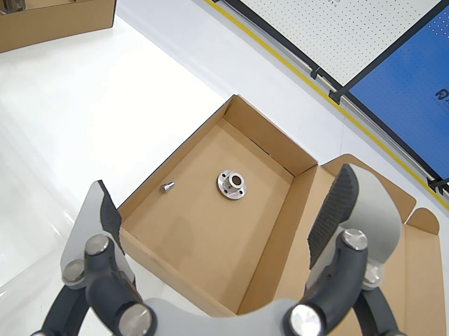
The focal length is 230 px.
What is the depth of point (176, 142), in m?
0.38
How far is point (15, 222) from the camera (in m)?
0.24
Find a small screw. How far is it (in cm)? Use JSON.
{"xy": [166, 186], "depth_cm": 33.4}
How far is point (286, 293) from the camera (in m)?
0.27
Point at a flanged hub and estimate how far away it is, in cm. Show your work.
Pixel: (230, 182)
Opposite edges: (231, 170), (231, 200)
Size in pixels = 200 − 170 = 30 px
Real size ≈ 4.8 cm
Distance from the camera = focal length × real size / size in pixels = 230 × 4.8 / 30 = 36.8 cm
